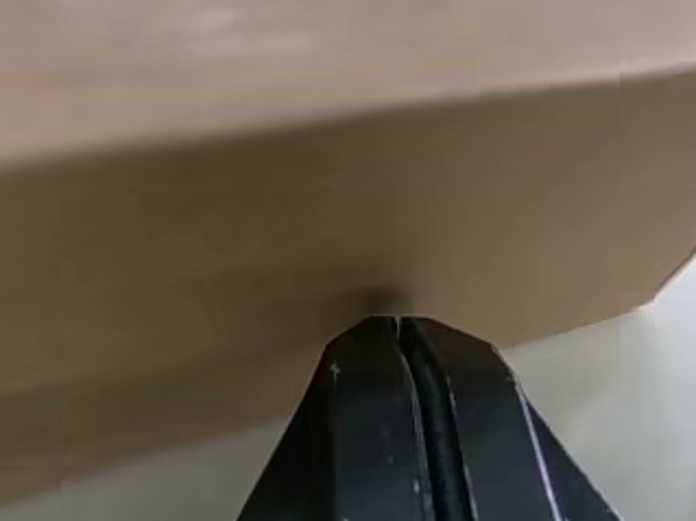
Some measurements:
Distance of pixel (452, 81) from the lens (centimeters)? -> ~7.2 centimeters
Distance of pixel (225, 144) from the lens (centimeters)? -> ~6.5 centimeters
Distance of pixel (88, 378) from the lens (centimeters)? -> ~8.3 centimeters
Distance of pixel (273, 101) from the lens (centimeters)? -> ~6.7 centimeters
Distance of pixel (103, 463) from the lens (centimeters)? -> ~9.9 centimeters
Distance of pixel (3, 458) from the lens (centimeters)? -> ~8.9 centimeters
